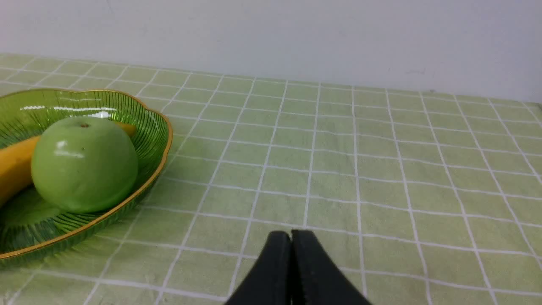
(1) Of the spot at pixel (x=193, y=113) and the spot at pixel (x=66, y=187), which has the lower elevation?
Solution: the spot at pixel (x=193, y=113)
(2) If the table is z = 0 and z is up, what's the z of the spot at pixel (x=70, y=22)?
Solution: 5.5cm
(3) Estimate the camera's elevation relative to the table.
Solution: 23.4cm
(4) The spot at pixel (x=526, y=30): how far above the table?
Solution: 10.2cm
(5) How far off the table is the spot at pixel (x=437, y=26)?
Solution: 9.6cm
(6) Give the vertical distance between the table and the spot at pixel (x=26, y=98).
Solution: 3.7cm
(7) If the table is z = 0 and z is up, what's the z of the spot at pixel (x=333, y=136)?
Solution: 0.0cm
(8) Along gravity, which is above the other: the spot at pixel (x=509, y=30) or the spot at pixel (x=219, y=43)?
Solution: the spot at pixel (x=509, y=30)
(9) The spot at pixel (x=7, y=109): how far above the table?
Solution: 3.1cm
